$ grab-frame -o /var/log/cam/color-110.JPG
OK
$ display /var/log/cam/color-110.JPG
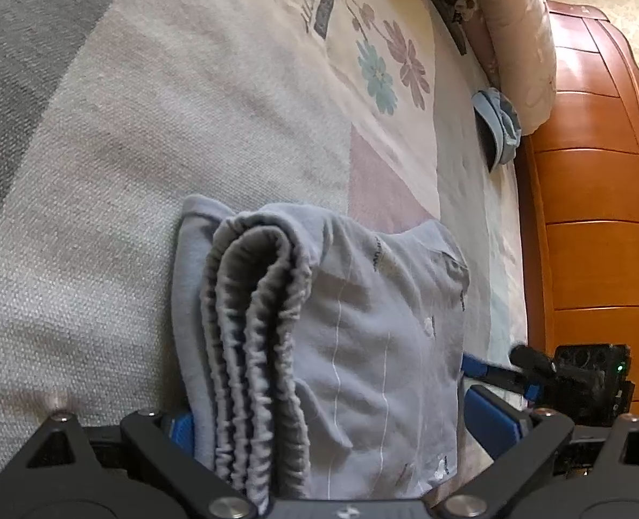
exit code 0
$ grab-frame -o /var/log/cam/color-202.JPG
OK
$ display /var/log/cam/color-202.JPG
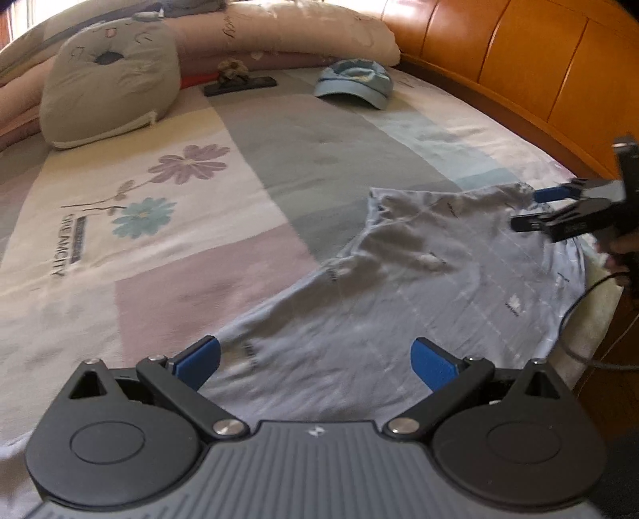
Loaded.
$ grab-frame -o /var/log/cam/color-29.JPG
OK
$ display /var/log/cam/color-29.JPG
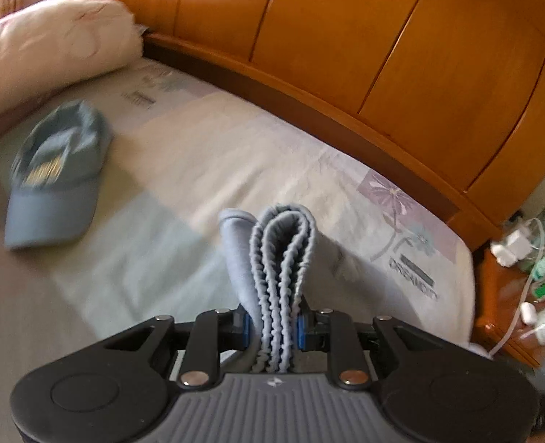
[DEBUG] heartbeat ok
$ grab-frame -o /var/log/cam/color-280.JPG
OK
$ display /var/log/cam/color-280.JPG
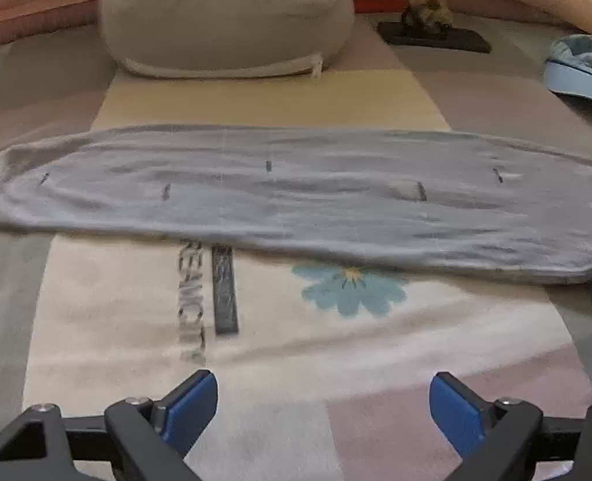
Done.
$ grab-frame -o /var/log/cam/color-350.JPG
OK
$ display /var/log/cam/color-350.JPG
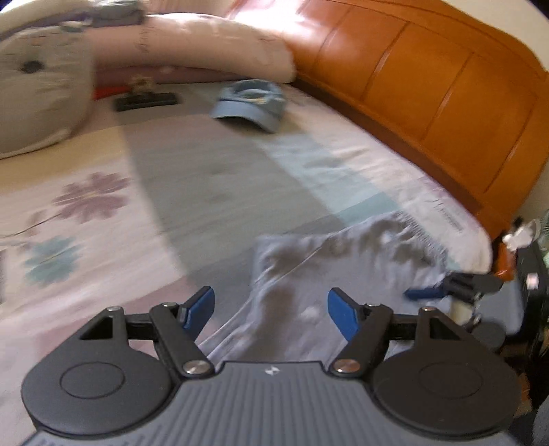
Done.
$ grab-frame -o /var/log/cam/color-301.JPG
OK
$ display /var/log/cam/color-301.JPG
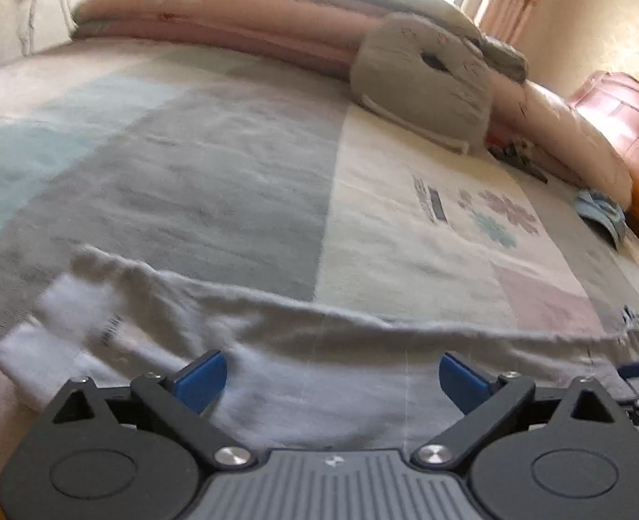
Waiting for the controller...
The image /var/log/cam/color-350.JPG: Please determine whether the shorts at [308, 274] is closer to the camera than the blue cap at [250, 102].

Yes.

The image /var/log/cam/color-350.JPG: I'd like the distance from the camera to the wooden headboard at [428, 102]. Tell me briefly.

I'd say 607 millimetres.

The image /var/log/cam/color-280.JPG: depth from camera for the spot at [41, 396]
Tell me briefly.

It's 203 millimetres away.

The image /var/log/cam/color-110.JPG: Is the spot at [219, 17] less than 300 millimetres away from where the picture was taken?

Yes.

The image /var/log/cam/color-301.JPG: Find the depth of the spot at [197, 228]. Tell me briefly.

About 226 millimetres from the camera.

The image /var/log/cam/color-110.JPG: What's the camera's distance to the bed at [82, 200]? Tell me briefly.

Depth: 106 millimetres.

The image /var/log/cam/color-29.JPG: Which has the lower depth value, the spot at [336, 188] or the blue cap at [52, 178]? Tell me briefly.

That's the blue cap at [52, 178].

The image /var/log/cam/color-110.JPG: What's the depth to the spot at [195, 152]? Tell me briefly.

145 millimetres.

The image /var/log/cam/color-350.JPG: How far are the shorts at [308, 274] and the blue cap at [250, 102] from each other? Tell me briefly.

Approximately 436 millimetres.

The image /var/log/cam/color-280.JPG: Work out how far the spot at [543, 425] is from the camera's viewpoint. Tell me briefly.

It's roughly 84 millimetres from the lens.

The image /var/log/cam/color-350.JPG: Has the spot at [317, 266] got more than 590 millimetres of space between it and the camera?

No.

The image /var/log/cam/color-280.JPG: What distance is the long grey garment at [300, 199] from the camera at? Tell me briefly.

318 millimetres.

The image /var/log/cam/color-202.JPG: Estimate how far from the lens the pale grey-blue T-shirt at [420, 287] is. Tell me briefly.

Close to 237 millimetres.

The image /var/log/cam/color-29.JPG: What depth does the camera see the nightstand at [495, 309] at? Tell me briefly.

I'd say 345 millimetres.

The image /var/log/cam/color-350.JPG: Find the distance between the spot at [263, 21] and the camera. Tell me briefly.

Approximately 990 millimetres.

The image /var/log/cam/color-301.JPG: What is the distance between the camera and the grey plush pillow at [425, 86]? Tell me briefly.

About 575 millimetres from the camera.

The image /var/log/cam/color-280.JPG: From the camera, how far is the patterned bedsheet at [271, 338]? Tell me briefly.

The camera is 242 millimetres from the patterned bedsheet at [271, 338].

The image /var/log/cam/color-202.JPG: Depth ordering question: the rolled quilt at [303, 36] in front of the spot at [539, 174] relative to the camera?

No.

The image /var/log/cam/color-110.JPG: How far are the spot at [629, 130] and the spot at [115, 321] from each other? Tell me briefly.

I'd say 1501 millimetres.

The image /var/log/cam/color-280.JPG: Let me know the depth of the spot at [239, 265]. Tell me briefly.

277 millimetres from the camera.

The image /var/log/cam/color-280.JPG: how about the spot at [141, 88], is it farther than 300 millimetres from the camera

Yes.

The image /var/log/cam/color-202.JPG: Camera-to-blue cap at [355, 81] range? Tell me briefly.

Roughly 529 millimetres.

